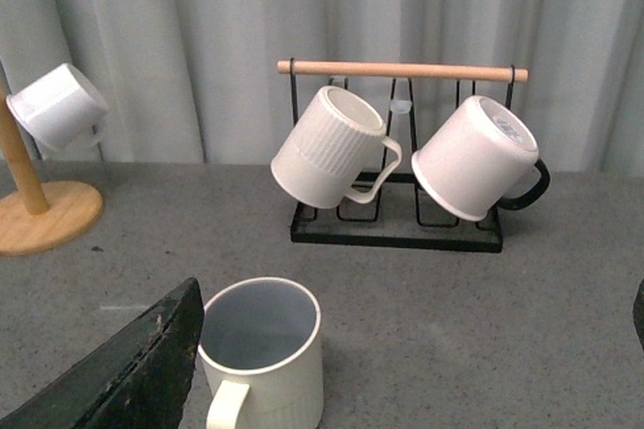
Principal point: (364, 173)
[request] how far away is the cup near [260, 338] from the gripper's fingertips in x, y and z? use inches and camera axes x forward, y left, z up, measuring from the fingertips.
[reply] (12.2, 3.5, -4.2)
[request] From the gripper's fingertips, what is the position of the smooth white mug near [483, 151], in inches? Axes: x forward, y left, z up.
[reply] (14.3, -3.8, 1.7)
